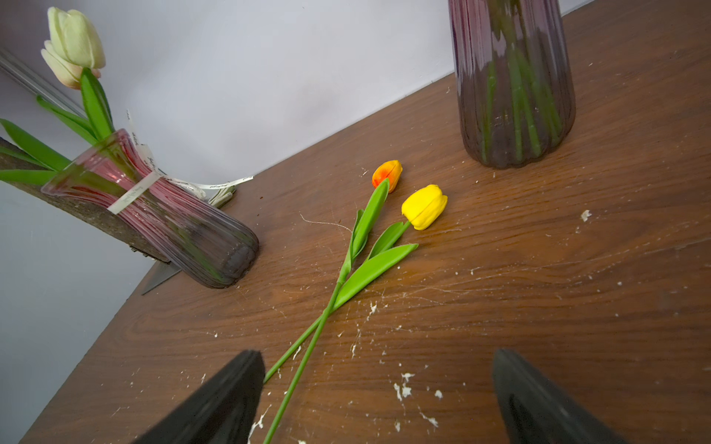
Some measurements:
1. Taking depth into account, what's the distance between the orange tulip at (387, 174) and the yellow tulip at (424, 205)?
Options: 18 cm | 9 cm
9 cm
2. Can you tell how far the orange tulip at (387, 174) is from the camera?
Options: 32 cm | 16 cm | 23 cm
32 cm
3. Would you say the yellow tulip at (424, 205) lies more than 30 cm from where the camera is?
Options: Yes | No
No
